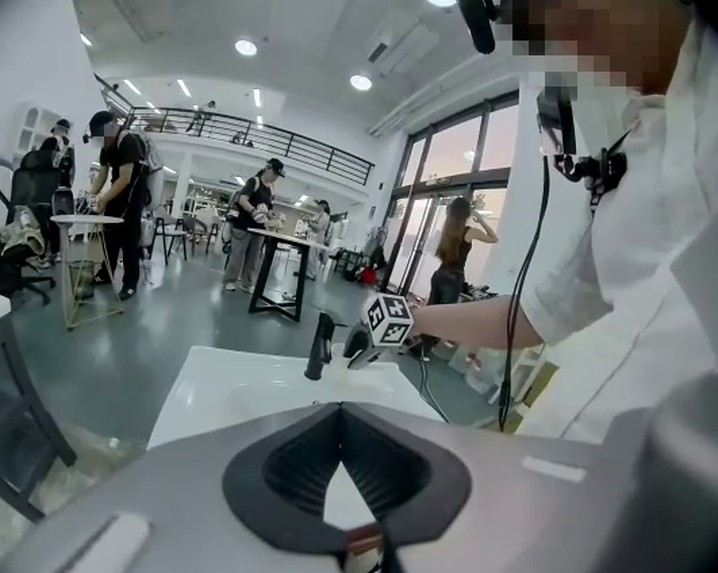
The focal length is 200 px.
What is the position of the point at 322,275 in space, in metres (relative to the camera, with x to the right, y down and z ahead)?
(-0.774, -0.251, 4.289)

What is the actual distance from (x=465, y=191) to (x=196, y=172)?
243.14 inches

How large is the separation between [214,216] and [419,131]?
5.210 m

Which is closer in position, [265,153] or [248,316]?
[248,316]

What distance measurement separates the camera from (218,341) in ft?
4.081

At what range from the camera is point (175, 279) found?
1.899 m

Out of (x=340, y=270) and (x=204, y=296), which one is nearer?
(x=204, y=296)

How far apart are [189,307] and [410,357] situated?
7.164 ft

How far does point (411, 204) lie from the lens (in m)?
4.448

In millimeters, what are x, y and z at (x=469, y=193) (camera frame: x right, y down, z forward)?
(1863, -1573, 3122)

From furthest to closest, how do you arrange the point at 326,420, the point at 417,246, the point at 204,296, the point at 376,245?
1. the point at 376,245
2. the point at 417,246
3. the point at 204,296
4. the point at 326,420

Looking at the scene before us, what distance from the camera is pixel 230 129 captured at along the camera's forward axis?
392.8cm

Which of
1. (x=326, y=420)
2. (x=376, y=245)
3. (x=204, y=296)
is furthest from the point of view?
(x=376, y=245)

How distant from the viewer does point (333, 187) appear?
5.102 meters

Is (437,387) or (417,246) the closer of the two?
(437,387)

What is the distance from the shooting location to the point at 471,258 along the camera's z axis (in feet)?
9.542

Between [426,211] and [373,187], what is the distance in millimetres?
1862

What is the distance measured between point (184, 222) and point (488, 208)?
4931 mm

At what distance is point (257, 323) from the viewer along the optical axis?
1664mm

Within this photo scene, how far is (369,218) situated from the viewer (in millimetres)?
5215

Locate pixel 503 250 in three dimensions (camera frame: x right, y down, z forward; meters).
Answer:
(1.786, -0.467, 2.265)

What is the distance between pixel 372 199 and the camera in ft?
17.047

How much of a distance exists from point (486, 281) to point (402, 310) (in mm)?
2531
